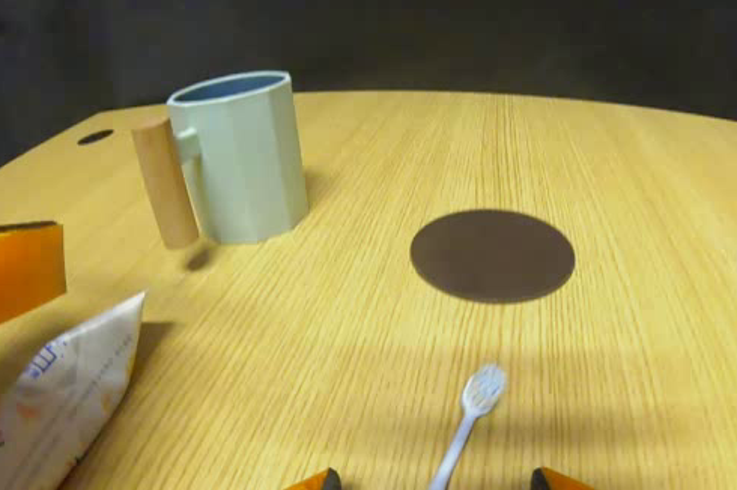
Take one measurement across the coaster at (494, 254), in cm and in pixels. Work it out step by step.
Real size ≈ 8.8 cm
Edge pixels: (409, 257), (575, 257)
Apparent size = 575 - 409 = 166 px
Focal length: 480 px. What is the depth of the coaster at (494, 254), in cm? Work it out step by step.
Distance from the camera = focal length * real size / apparent size = 480 * 8.8 / 166 = 25.4 cm
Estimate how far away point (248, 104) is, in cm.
21.5
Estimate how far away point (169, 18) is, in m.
0.469
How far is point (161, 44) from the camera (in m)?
0.492
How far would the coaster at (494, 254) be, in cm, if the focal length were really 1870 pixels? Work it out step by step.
Distance from the camera = focal length * real size / apparent size = 1870 * 8.8 / 166 = 99.1 cm
